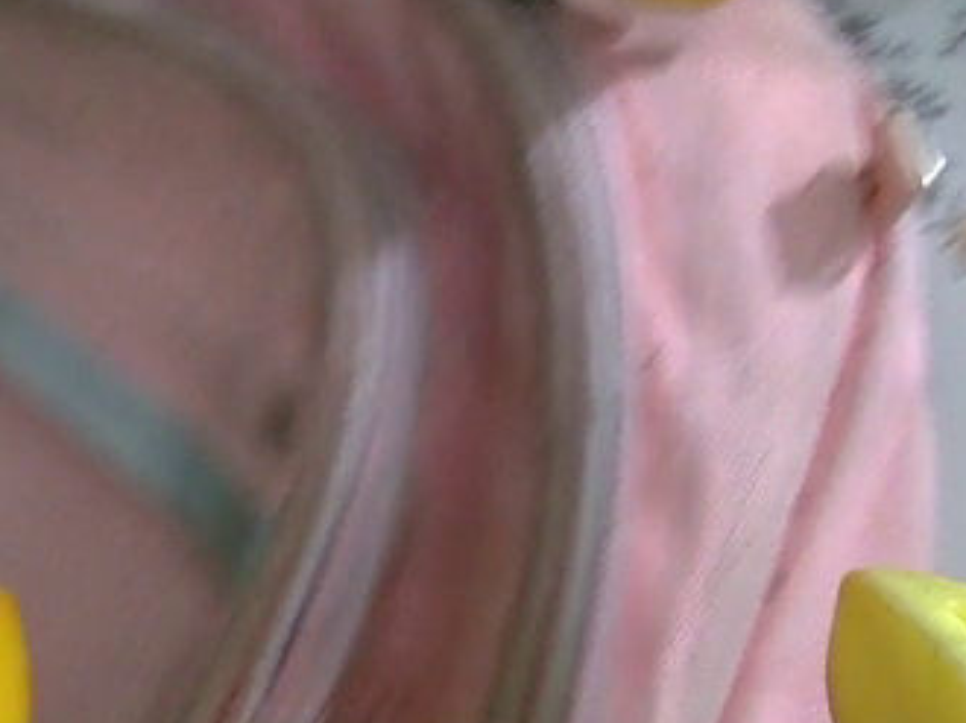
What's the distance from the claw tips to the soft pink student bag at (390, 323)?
The gap is 44 mm.
